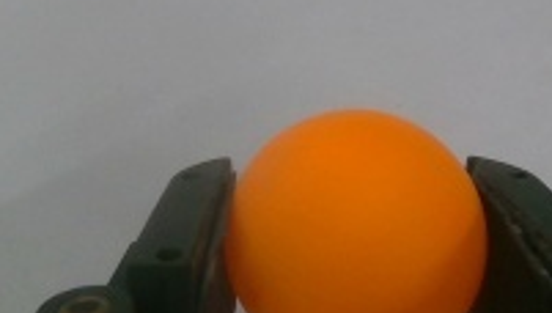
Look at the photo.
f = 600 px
What's the distance from my viewpoint to the spot at pixel column 314, row 56 in inches?
=> Approximately 7.0 inches
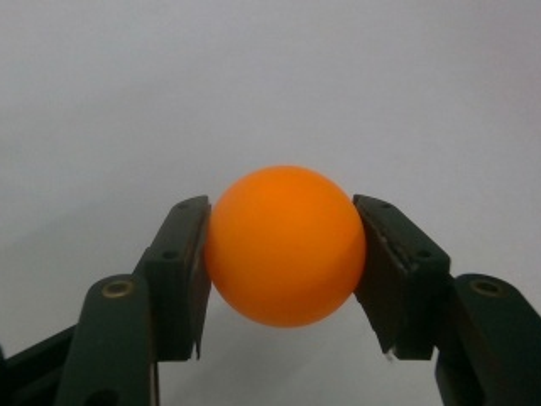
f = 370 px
What's the distance from my viewpoint to the spot at pixel column 536, row 132 in inches?
=> Approximately 10.2 inches
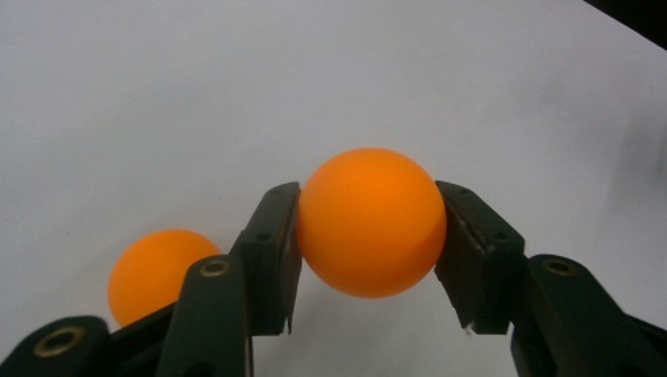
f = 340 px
What's the distance from my viewpoint to the spot at pixel column 387, row 18 in inches?
=> Approximately 10.7 inches
